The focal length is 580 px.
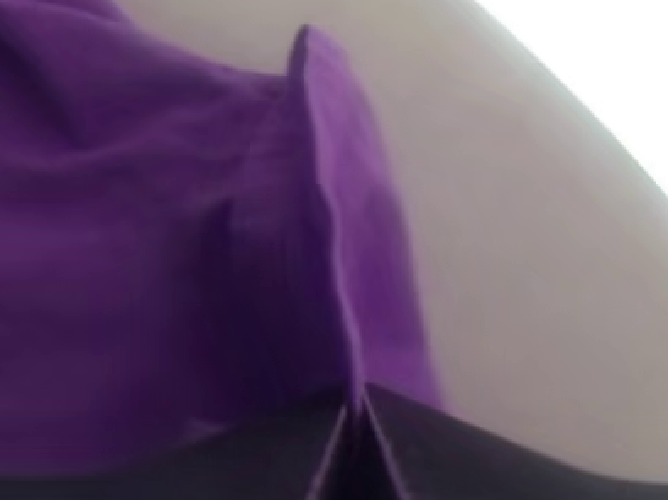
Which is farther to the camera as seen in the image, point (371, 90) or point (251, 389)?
point (371, 90)

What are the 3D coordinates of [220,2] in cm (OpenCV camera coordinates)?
(-4.2, -9.1, 19.8)

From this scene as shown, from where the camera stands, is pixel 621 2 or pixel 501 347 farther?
pixel 621 2

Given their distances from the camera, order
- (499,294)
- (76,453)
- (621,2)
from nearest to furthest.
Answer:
(76,453) < (499,294) < (621,2)

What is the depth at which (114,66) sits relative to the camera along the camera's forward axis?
0.17 metres

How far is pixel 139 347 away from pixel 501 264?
0.370ft

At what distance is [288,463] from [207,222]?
0.11 meters

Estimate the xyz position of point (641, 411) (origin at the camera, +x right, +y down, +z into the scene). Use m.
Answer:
(0.103, 0.055, 0.170)

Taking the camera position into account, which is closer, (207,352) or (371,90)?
(207,352)

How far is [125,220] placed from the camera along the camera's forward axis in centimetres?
16.1

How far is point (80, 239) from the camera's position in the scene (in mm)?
158

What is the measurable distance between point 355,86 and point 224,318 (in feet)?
0.29

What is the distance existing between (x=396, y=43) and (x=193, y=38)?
7.3cm

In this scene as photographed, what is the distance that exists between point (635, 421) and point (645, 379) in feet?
0.05

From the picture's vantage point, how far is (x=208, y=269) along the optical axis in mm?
157

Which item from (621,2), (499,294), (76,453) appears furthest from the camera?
(621,2)

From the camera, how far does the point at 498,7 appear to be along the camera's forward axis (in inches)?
8.40

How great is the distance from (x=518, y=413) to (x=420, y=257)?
57mm

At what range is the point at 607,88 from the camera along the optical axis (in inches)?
8.20

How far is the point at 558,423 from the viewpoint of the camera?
16.7cm

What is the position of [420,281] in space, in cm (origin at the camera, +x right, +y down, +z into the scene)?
(2.6, 1.0, 17.5)

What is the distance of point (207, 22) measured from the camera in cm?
19.5

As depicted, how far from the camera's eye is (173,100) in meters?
0.17
